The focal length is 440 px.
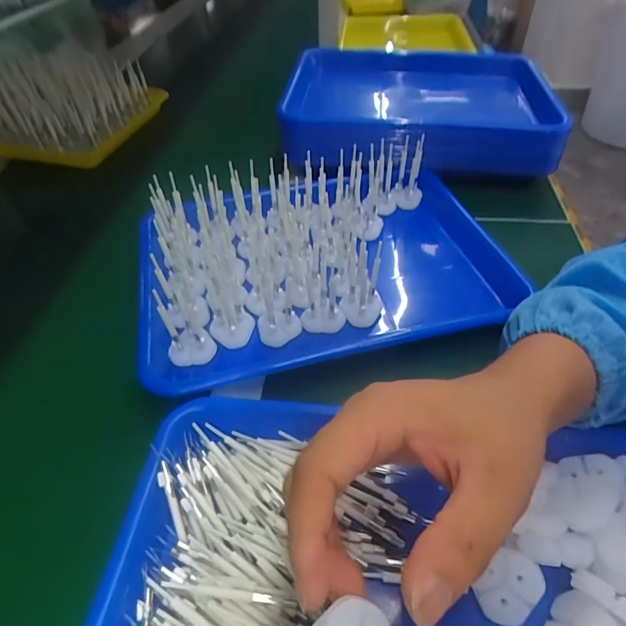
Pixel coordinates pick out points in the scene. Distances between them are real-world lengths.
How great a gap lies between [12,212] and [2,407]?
313 mm

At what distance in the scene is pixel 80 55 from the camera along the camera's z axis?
136.1 centimetres

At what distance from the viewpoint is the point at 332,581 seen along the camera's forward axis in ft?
0.580

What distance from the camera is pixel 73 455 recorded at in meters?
0.729

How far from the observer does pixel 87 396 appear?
0.745 metres

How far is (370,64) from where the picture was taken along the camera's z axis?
0.643m

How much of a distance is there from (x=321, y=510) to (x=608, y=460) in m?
0.212

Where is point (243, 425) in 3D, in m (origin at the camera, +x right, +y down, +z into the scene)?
(-0.048, 0.079, 0.305)

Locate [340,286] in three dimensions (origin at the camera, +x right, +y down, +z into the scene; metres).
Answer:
(0.026, -0.024, 0.402)

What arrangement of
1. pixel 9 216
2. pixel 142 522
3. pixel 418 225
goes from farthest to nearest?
pixel 9 216 → pixel 418 225 → pixel 142 522

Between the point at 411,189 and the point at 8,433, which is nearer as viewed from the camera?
the point at 411,189

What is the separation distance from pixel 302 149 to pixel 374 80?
236mm

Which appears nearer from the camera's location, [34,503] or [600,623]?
[600,623]

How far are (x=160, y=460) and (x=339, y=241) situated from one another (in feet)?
0.842

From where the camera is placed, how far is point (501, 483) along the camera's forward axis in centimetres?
16.8

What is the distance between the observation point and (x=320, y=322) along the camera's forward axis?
373 millimetres

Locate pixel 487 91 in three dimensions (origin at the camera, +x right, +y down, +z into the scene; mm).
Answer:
(267, -337, 667)

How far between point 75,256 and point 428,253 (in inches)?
23.40

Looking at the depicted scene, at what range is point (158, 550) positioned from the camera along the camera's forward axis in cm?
25.1

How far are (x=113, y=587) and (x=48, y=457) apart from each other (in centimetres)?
58.7

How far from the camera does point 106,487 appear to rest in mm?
729

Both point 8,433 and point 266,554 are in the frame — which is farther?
point 8,433

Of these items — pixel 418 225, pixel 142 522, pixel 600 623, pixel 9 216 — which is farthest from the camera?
pixel 9 216
